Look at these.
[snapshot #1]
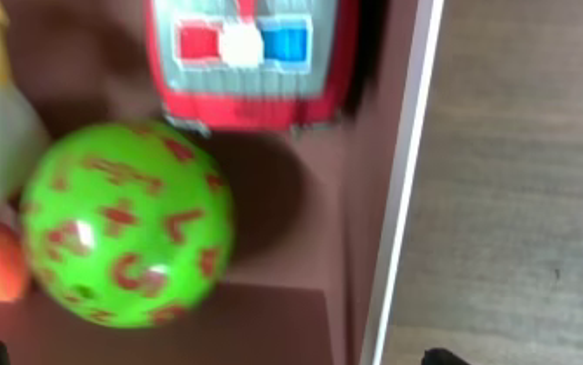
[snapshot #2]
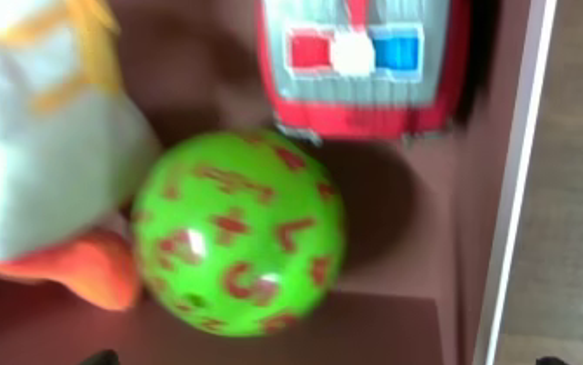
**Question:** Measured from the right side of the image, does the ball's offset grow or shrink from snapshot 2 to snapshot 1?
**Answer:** grow

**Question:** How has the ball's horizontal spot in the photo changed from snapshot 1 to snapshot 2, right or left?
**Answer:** right

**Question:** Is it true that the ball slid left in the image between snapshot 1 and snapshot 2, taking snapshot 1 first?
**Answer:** no

